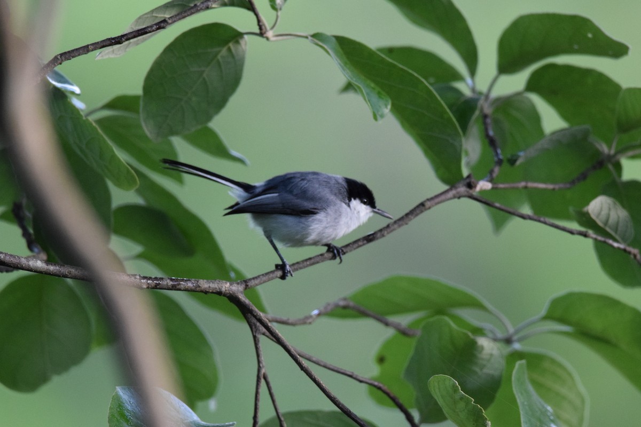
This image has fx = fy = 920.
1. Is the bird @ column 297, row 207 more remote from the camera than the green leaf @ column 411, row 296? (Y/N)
Y.
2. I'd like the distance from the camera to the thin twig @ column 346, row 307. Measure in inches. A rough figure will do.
14 inches.
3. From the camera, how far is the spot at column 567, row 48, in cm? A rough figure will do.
36 centimetres.
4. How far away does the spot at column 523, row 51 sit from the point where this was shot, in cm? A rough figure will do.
37 centimetres.
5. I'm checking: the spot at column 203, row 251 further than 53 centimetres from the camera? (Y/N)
N.
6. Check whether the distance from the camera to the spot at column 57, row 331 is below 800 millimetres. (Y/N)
Y.
